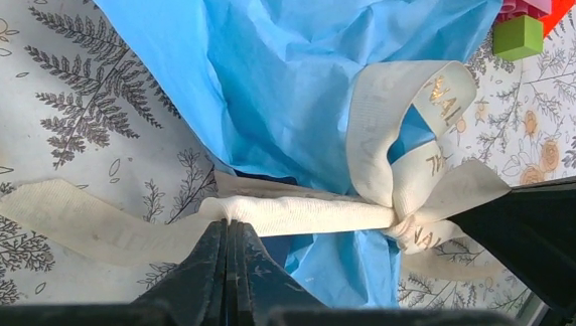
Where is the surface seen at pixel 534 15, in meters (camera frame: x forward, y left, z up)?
(0.361, -0.190, 0.114)

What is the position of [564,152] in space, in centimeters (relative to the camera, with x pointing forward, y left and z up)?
(42.2, -25.0, 0.9)

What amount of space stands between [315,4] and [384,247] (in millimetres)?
105

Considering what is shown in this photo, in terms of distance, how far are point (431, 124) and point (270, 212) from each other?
0.089 meters

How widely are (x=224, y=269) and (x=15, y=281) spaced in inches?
5.03

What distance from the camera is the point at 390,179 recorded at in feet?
0.572

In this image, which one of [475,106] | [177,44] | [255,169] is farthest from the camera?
[475,106]

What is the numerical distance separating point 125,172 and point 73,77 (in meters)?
0.049

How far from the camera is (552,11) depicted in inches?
14.75

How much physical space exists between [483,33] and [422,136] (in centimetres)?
5.6

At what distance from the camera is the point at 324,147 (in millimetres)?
179

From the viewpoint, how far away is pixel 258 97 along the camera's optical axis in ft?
0.578

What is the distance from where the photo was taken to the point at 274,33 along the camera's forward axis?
16.6 cm

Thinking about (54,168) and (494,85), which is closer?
(54,168)

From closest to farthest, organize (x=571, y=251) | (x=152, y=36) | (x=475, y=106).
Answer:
1. (x=152, y=36)
2. (x=571, y=251)
3. (x=475, y=106)

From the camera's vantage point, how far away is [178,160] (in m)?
0.215

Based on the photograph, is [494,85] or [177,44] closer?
[177,44]

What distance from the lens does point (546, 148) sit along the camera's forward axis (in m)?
0.406

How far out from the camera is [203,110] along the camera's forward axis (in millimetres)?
157

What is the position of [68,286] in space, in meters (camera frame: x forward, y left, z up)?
(0.182, 0.098, -0.055)

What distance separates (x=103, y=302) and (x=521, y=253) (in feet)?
0.699

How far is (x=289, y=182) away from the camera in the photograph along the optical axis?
0.198 metres

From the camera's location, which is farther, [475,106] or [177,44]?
[475,106]
